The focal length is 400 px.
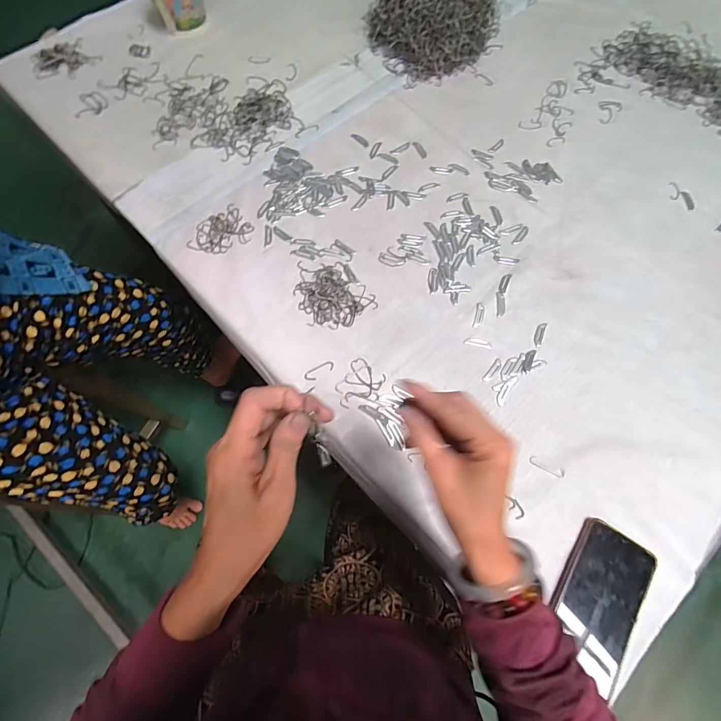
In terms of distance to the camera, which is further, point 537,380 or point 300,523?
point 300,523

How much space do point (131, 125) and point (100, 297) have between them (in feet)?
0.914

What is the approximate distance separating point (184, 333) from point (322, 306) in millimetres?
455

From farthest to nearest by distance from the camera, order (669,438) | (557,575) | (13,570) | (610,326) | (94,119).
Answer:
1. (13,570)
2. (94,119)
3. (610,326)
4. (669,438)
5. (557,575)

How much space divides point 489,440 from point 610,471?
0.987 feet

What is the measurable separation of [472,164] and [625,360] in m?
0.364

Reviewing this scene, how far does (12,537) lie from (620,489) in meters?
1.431

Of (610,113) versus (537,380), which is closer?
(537,380)

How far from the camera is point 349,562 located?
0.567 meters

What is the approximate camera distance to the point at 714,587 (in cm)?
114.3

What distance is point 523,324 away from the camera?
1.761 ft

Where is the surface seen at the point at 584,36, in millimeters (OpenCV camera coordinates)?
(414, -600, 747)

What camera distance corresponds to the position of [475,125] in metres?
0.658

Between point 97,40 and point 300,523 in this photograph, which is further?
point 300,523

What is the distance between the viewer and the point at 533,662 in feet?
0.904

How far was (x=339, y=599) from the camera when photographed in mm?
506

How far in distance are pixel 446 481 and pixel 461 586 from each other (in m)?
0.087

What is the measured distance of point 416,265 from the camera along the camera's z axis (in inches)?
22.16

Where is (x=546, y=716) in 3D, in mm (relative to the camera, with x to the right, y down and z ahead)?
(126, 242, 274)

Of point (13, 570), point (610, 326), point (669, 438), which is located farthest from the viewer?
point (13, 570)

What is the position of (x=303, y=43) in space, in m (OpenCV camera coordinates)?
(-0.101, -0.562, 0.715)

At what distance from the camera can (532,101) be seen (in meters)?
0.684

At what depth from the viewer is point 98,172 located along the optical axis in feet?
1.958
